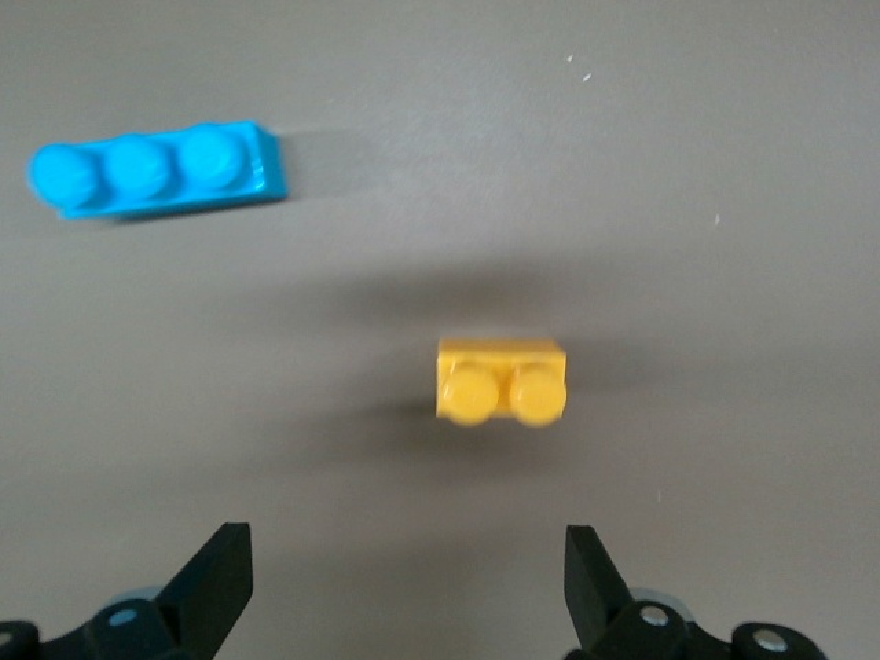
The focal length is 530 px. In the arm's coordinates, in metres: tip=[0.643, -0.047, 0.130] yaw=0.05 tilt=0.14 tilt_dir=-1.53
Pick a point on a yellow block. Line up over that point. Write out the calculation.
Yellow block: at (501, 380)
Spot straight below the gripper: (425, 390)
Offset right in the image ≈ 0.038 m
Offset up in the image ≈ 0.019 m
Image right, in the arm's axes = (cos(yaw), sin(yaw)) = (cos(0.05), sin(0.05)) = (0.999, 0.050)
Image up, in the arm's axes = (-sin(yaw), cos(yaw)) = (-0.050, 0.999)
Move = offset right × image right + offset up × image up = 0.038 × (0.999, 0.050) + 0.019 × (-0.050, 0.999) = (0.037, 0.021) m
Target = tip + move = (0.643, -0.047) + (0.037, 0.021) = (0.680, -0.026) m
Length of the move = √(0.037² + 0.021²) = 0.043 m
Lined up already (within 0.02 m)? 0.043 ≥ 0.02, so no
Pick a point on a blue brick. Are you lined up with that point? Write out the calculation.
Blue brick: at (153, 167)
Spot straight below the gripper: (425, 390)
Offset right in the image ≈ -0.109 m
Offset up in the image ≈ 0.120 m
Image right, in the arm's axes = (cos(yaw), sin(yaw)) = (cos(0.05), sin(0.05)) = (0.999, 0.050)
Image up, in the arm's axes = (-sin(yaw), cos(yaw)) = (-0.050, 0.999)
Move = offset right × image right + offset up × image up = -0.109 × (0.999, 0.050) + 0.120 × (-0.050, 0.999) = (-0.115, 0.114) m
Target = tip + move = (0.643, -0.047) + (-0.115, 0.114) = (0.528, 0.067) m
Length of the move = √((-0.115)² + 0.114²) = 0.162 m
Lined up (within 0.02 m)? 0.162 ≥ 0.02, so no
